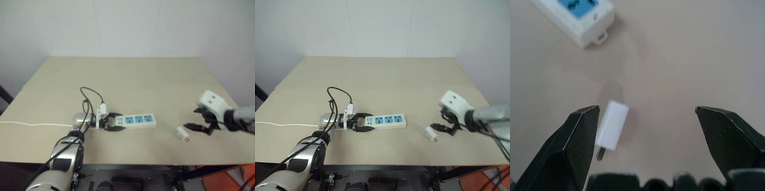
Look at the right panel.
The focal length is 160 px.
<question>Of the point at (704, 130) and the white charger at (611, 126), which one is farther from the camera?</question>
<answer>the white charger at (611, 126)</answer>
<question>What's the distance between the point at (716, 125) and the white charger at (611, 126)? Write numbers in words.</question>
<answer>ten centimetres</answer>
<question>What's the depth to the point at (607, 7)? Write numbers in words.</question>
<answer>eighteen centimetres</answer>
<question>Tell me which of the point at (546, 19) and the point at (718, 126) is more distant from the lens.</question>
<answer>the point at (546, 19)</answer>
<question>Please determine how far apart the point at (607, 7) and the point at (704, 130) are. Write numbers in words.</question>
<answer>seventeen centimetres</answer>
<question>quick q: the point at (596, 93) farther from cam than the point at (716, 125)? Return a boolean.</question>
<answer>true</answer>
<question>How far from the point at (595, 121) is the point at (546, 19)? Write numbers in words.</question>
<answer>seventeen centimetres</answer>
